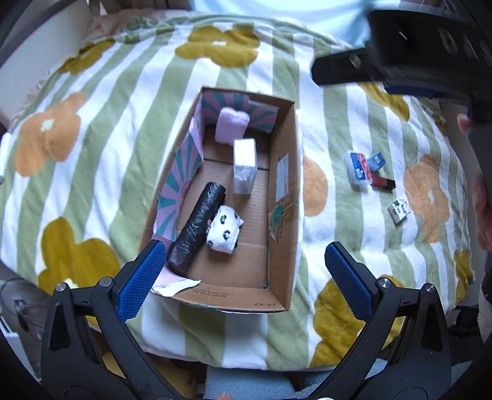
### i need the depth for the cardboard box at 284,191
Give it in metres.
0.255 m

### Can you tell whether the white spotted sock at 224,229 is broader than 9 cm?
no

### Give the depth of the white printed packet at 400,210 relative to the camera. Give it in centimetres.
32.9 cm

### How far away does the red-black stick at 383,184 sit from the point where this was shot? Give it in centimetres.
36.2 cm

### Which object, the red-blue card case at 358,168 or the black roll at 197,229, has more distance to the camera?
the red-blue card case

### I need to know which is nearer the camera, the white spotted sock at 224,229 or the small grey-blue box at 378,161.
the white spotted sock

